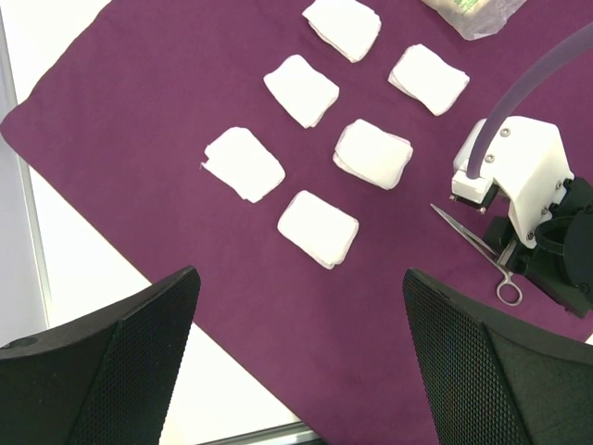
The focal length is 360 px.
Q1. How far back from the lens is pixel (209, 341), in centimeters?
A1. 36.8

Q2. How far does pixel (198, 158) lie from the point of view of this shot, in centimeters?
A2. 38.3

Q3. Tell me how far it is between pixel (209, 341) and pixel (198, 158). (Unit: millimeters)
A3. 191

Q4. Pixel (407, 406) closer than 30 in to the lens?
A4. yes

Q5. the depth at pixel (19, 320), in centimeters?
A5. 37.9

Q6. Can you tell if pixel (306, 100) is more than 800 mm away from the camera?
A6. no

